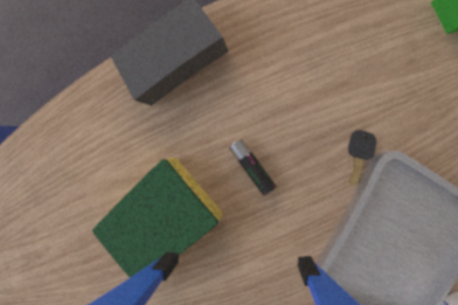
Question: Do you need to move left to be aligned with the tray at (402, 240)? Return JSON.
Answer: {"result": false}

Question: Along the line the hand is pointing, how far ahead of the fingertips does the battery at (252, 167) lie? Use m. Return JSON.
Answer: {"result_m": 0.066}

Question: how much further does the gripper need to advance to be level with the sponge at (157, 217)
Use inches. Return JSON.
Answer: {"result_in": 2.1}

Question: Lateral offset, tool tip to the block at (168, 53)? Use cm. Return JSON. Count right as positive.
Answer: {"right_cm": -5.8}

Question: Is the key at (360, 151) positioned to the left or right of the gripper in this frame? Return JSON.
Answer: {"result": "right"}

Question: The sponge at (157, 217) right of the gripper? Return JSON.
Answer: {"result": false}

